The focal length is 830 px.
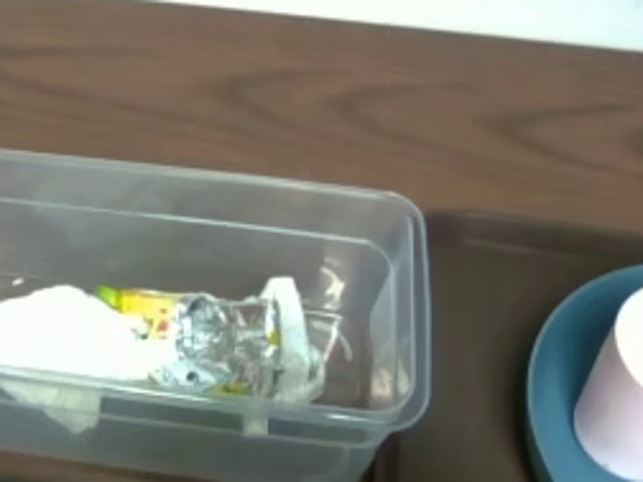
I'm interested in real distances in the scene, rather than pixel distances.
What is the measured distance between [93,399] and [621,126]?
1.443 feet

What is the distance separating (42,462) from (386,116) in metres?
0.345

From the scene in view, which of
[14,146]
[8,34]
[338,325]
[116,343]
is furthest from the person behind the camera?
[8,34]

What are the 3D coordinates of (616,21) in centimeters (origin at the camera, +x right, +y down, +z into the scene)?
(20.8, -15.8, 67.5)

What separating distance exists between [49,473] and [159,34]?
37.3cm

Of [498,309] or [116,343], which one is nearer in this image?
[116,343]

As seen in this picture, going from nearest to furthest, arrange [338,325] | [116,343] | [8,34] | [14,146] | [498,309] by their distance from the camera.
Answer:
[116,343], [338,325], [498,309], [14,146], [8,34]

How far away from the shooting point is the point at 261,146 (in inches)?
22.84

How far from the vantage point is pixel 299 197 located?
0.430 meters

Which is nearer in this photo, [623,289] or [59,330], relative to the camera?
[59,330]

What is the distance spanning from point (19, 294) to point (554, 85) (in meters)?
0.415

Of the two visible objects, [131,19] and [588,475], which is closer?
[588,475]

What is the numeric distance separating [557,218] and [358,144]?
0.136 metres

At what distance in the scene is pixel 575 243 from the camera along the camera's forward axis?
1.790ft

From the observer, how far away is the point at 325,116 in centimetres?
60.7

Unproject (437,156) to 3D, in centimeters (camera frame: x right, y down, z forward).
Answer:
(7.4, -5.5, 59.2)

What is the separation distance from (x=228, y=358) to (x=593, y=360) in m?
0.192

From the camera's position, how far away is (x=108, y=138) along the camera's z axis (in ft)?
1.860

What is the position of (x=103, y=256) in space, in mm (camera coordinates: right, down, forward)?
(-124, 8, 458)

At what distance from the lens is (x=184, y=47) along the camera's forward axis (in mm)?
640

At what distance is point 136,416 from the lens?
36.3cm

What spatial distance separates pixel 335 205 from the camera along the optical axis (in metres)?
0.431

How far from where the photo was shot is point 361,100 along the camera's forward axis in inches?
24.46
